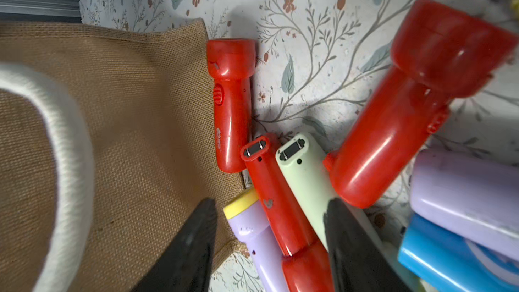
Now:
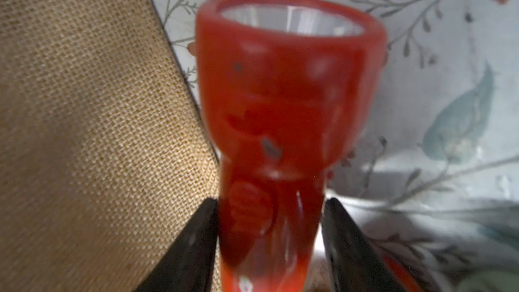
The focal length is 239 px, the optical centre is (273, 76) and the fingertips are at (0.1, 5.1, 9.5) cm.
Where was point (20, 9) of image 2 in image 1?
[173, 56]
